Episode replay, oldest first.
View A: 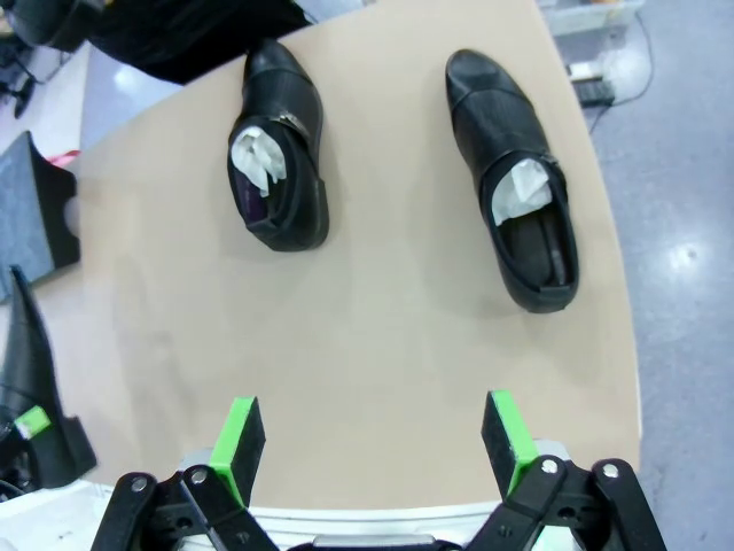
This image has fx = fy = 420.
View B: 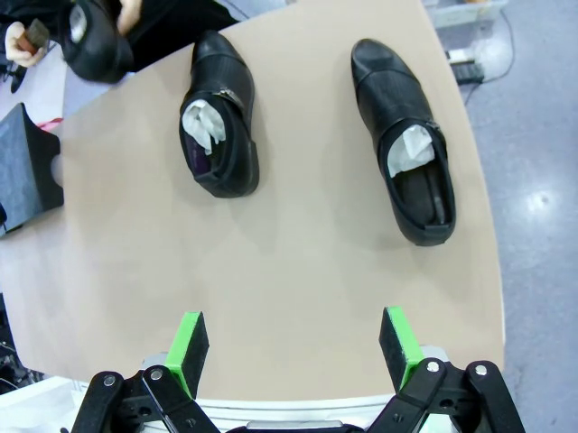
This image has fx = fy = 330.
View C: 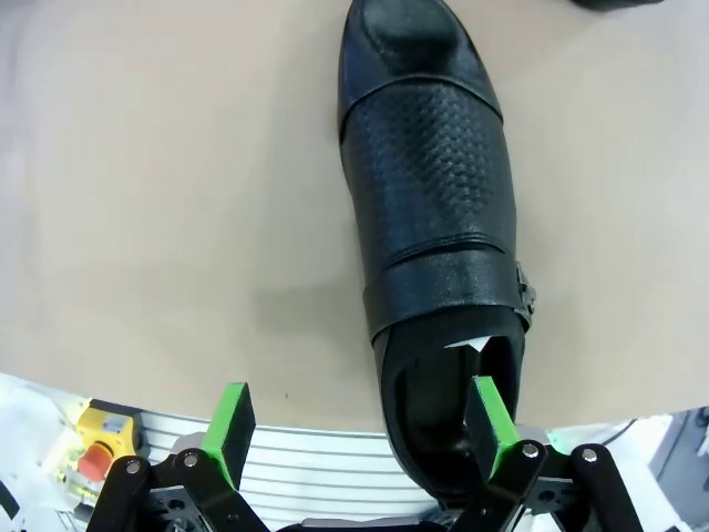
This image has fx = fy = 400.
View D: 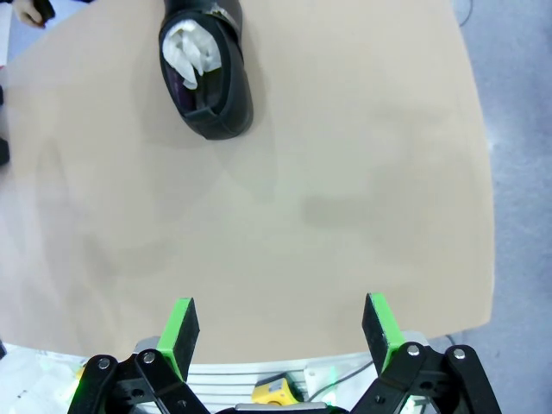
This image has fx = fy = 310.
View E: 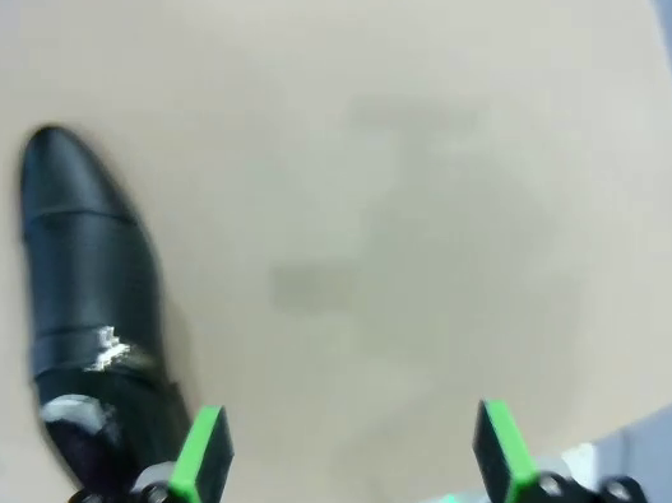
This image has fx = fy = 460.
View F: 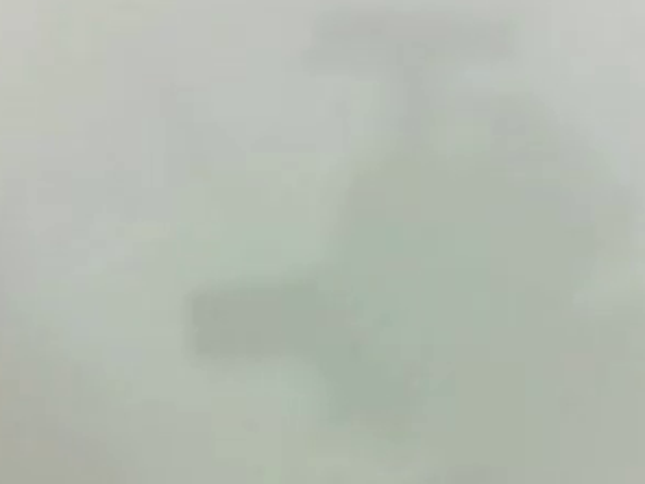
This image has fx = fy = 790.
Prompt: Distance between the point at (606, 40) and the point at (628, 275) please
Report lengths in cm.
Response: Looks like 10.8 centimetres.

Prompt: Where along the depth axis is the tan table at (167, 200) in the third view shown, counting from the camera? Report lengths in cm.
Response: The depth is 22.2 centimetres.

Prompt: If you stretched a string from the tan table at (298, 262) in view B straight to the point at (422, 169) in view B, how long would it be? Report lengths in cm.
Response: Around 19.9 centimetres, point to point.

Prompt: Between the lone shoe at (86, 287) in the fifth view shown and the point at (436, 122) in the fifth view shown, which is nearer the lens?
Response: The lone shoe at (86, 287) in the fifth view shown sits closer.

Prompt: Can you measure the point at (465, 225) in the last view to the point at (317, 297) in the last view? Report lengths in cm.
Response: About 7.1 centimetres apart.

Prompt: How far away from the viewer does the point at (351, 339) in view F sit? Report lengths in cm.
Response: Depth: 33.6 centimetres.

